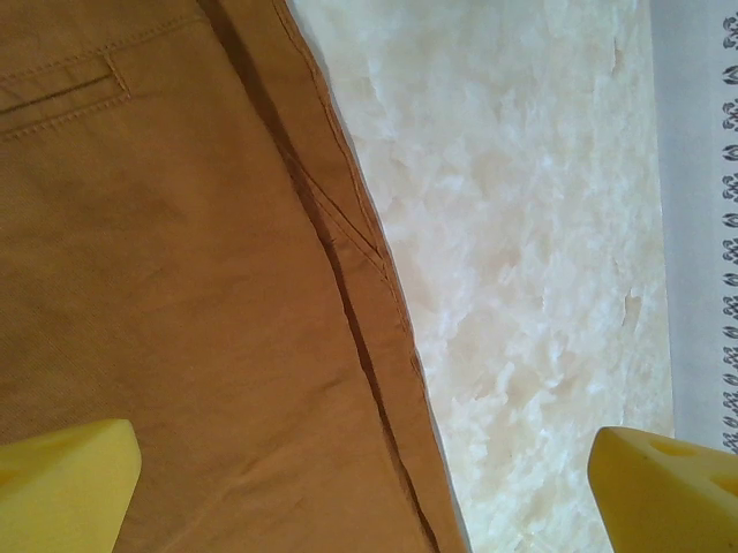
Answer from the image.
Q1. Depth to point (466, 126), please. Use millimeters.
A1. Maybe 276 mm.

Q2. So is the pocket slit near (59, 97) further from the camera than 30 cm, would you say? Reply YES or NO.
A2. NO

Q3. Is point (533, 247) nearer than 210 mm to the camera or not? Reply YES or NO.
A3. NO

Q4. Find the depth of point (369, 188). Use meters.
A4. 0.251 m, roughly.

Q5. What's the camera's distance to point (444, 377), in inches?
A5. Roughly 12.3 in.

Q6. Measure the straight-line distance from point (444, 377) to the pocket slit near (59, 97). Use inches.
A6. Estimated: 10.3 in.

